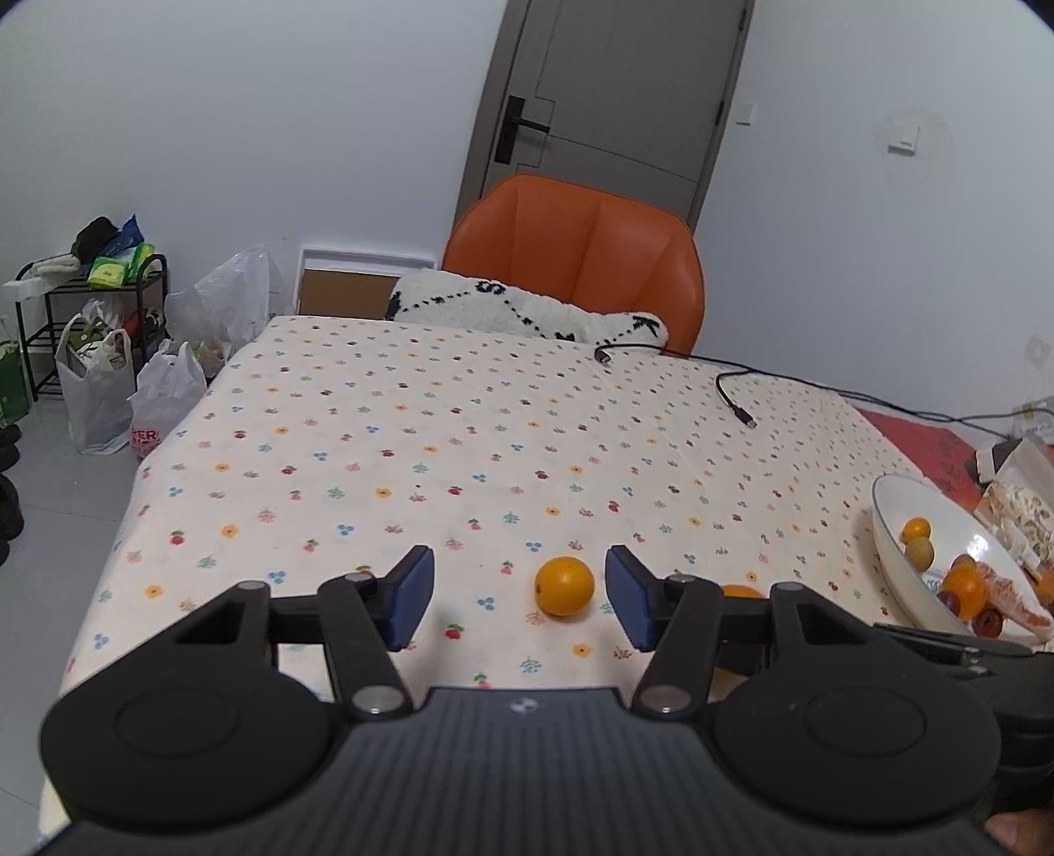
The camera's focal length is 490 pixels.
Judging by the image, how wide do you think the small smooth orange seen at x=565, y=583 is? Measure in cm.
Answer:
2.4cm
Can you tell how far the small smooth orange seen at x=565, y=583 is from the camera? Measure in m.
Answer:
0.191m
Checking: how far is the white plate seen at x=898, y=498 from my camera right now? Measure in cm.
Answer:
31.2cm
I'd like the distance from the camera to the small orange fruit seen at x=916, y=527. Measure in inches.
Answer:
11.3in
